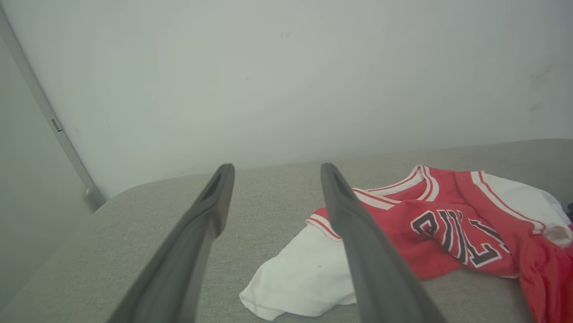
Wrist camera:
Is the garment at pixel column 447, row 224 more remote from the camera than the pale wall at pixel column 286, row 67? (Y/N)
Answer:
N
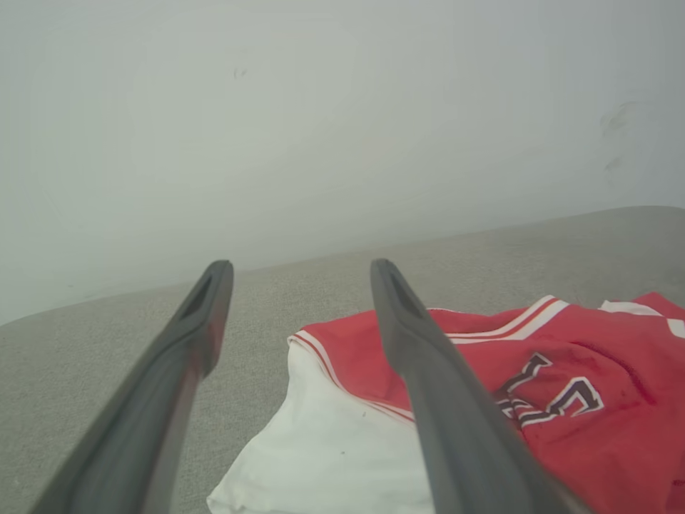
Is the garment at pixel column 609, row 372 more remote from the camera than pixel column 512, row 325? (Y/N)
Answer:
N
